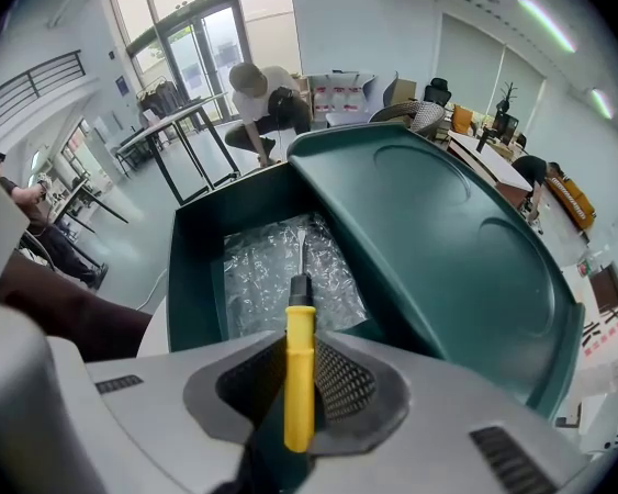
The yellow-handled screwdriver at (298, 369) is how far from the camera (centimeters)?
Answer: 8.3cm
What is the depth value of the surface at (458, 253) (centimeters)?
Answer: 7.9cm
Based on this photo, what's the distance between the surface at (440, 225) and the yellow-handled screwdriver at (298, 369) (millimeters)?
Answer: 123mm
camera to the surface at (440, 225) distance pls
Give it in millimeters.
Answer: 90mm
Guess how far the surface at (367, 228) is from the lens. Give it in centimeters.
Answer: 9.3cm
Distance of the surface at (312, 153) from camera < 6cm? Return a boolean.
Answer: false
